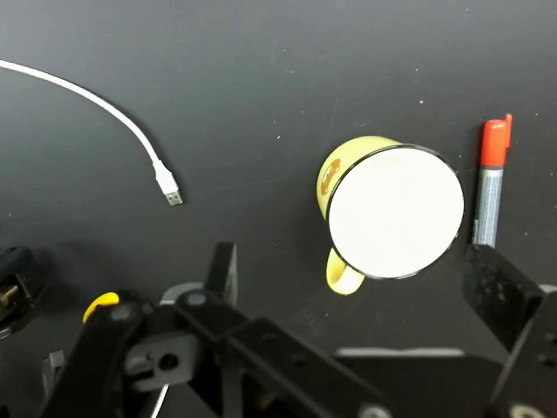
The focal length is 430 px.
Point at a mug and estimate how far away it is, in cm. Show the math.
Location: (390, 196)
Opposite edges: (324, 219), (463, 203)
Size in the image = sqrt((463 - 324)^2 + (219 - 203)^2) = 140 px
Actual size ≈ 9.5 cm
Depth = focal length * actual size / size in the image = 430 * 9.5 / 140 = 29.2 cm
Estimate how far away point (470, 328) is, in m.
0.428
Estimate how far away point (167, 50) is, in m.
0.333
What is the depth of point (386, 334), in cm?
42.5
